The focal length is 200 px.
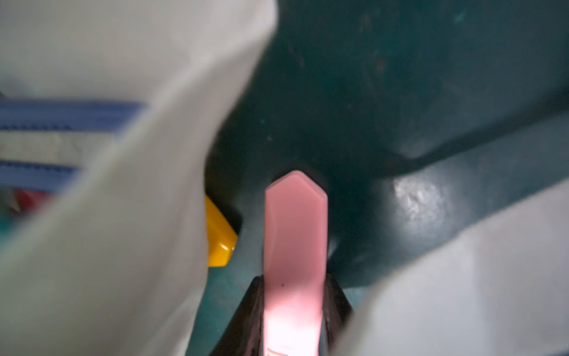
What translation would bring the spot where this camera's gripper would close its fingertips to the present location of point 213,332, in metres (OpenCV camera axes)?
(-0.051, 0.049, 0.041)

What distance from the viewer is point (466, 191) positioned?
0.07m

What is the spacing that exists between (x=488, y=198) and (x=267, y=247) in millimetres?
80

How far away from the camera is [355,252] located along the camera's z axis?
3.47 inches

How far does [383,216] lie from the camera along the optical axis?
7.9 centimetres

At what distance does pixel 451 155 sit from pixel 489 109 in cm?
1.4

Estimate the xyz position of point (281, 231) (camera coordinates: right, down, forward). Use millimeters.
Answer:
(-2, 21, 82)

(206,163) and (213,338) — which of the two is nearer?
(206,163)

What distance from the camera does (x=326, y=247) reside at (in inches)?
3.33

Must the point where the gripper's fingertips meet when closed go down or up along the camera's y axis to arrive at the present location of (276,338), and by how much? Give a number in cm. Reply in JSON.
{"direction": "down", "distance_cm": 1.9}

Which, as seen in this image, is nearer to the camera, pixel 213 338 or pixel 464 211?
pixel 464 211

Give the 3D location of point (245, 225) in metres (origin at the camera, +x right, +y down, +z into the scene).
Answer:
(-0.020, 0.022, 0.096)

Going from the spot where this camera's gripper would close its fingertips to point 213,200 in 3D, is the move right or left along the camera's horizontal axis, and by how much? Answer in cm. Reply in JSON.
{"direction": "left", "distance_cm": 3.5}

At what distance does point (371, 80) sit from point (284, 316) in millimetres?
93

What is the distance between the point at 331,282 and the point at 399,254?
3.1cm

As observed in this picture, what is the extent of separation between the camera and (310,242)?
0.08 m

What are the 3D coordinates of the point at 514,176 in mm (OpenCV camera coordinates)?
(70, 0, 61)

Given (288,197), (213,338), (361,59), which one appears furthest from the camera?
(213,338)

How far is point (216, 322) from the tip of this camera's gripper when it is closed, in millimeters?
71

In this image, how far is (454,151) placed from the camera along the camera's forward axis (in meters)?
0.06

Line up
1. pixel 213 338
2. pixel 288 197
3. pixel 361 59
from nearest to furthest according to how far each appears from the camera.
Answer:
pixel 361 59
pixel 288 197
pixel 213 338

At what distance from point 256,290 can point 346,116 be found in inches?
2.90

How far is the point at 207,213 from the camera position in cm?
9.0

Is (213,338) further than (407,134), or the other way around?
(213,338)

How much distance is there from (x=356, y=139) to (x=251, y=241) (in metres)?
0.07

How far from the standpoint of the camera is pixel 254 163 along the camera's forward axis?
8.2 cm

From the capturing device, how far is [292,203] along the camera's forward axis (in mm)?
80
